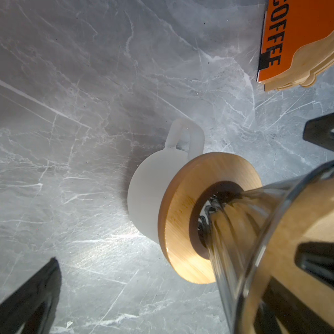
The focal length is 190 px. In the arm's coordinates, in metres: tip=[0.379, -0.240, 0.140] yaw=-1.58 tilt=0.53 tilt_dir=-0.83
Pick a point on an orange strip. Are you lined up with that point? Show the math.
Orange strip: pixel (311, 37)
Where the gripper would land: (105, 199)
Gap right in the picture ≈ 0.228 m
Gap up in the picture ≈ 0.170 m
Picture right, in the arm's axes = (cos(yaw), sin(yaw)) = (cos(-1.58), sin(-1.58)) = (-0.009, -1.000)
Picture up, in the arm's axes = (-sin(yaw), cos(yaw)) = (1.000, -0.009)
Move = gap right · picture right + gap up · picture up = 0.228 · (-0.009, -1.000) + 0.170 · (1.000, -0.009) = (0.168, -0.230) m
Goal = tip + move = (0.379, -0.240) + (0.168, -0.230) = (0.547, -0.470) m
Distance to move = √(0.168² + (-0.230)²) = 0.285 m
Lined up (within 0.02 m)? 0.285 ≥ 0.02, so no
